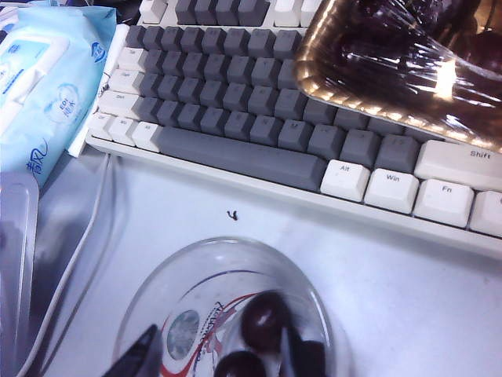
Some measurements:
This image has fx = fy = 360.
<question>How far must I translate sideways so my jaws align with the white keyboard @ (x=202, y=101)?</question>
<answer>It's 3.0cm left.</answer>
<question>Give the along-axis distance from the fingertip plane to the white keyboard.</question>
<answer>17.2cm or so.</answer>
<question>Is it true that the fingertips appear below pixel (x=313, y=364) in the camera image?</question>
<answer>Nope.</answer>
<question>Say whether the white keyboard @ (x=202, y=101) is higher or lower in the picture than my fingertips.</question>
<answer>In the picture, the white keyboard @ (x=202, y=101) appears higher than the fingertips.</answer>
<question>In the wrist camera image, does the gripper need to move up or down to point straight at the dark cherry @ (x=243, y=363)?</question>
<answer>That's a move down.</answer>
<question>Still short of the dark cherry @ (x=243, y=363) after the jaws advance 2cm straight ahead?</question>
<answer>yep</answer>
